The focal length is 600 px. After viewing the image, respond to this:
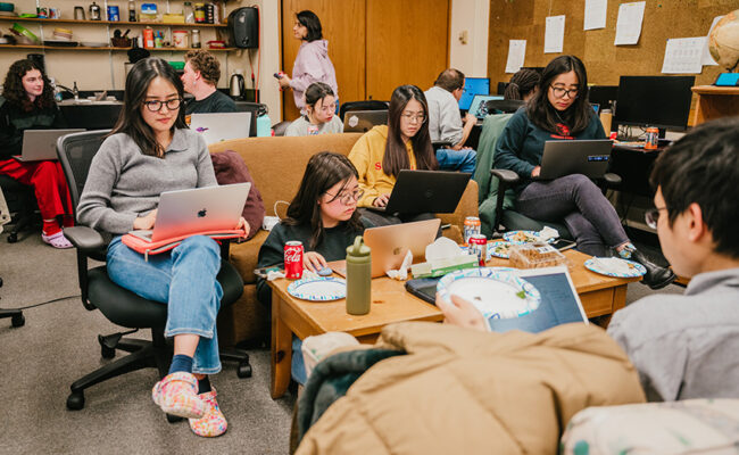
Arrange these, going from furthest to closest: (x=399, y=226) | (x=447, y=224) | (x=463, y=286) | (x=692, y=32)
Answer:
1. (x=692, y=32)
2. (x=447, y=224)
3. (x=399, y=226)
4. (x=463, y=286)

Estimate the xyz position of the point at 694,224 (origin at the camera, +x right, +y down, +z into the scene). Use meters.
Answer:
(0.46, 0.00, 0.85)

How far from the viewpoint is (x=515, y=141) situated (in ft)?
10.2

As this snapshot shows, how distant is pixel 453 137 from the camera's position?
4.21m

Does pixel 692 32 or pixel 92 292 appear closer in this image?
pixel 92 292

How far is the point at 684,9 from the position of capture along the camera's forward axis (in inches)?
160

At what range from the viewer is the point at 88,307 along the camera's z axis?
6.66 ft

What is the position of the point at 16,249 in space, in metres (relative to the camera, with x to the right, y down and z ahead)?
(-2.31, 0.14, 3.92)

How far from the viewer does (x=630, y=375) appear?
0.68m

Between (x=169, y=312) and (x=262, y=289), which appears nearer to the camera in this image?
(x=169, y=312)

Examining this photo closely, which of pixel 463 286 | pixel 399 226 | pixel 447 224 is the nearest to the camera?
pixel 463 286

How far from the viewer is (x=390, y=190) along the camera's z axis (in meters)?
2.93

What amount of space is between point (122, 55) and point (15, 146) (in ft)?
6.93

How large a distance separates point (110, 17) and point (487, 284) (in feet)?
17.5

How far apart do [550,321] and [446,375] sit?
87 cm

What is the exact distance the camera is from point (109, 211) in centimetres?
203

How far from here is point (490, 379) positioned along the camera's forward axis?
63 centimetres

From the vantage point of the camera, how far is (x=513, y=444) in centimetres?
61

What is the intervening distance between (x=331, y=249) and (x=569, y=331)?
158 cm

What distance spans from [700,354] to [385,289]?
3.92ft

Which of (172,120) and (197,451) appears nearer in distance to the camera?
(197,451)

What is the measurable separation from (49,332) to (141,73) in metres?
1.32

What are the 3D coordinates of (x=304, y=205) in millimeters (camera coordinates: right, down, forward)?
(-239, -81, 2191)
